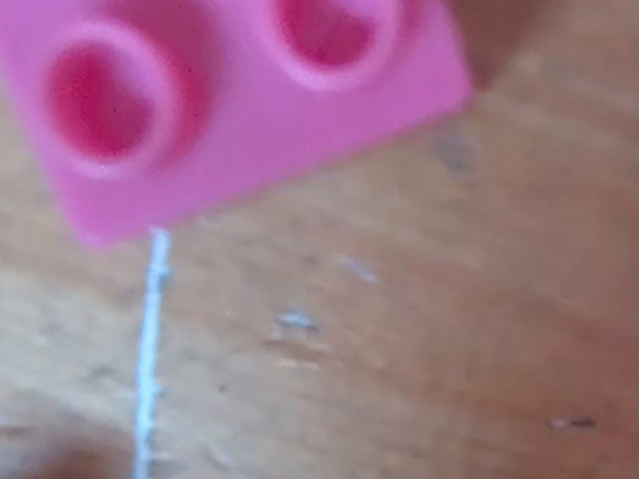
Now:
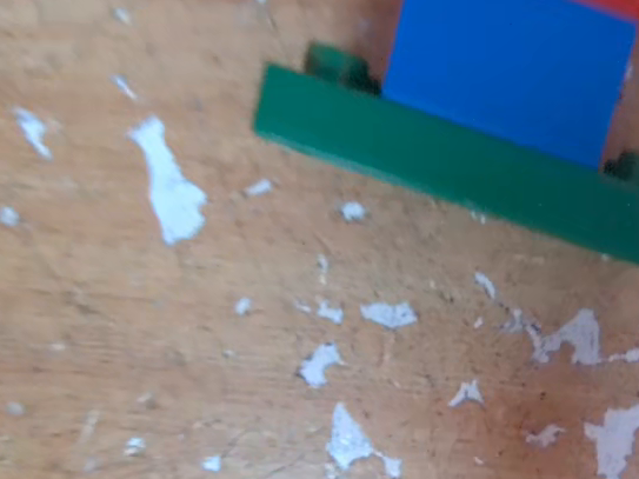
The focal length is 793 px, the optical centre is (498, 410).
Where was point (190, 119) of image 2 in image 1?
out of view
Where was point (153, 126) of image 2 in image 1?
out of view
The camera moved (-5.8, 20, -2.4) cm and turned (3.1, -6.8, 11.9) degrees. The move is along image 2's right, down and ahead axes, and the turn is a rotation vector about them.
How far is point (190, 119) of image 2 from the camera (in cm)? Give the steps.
In image 1: out of view, so can't triangulate
Depth by eye ≈ 14.1 cm
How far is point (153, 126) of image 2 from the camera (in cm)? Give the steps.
In image 1: out of view, so can't triangulate
Depth by eye ≈ 14.1 cm
